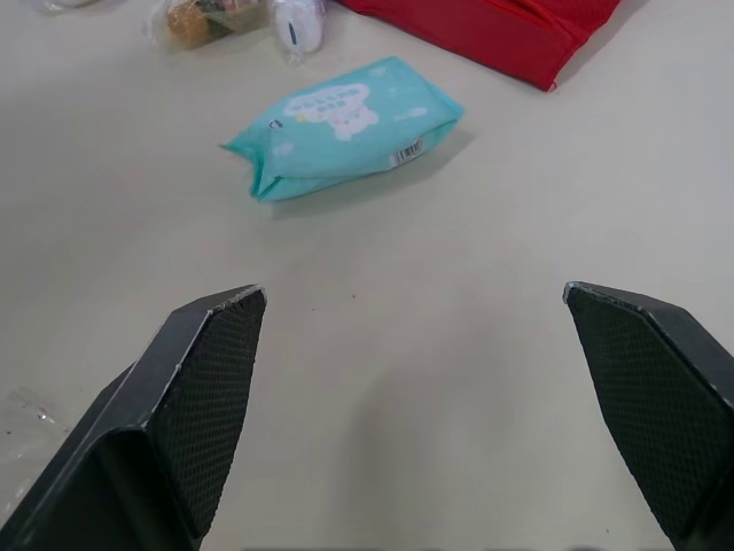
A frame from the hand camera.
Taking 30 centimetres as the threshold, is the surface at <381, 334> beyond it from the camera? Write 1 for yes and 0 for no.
0
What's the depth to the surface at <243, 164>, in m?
0.196 metres
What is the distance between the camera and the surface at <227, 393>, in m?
0.077 metres
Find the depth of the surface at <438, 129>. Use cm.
20.0 centimetres
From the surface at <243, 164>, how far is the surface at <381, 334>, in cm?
10.5 centimetres
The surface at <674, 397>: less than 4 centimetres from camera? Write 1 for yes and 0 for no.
0
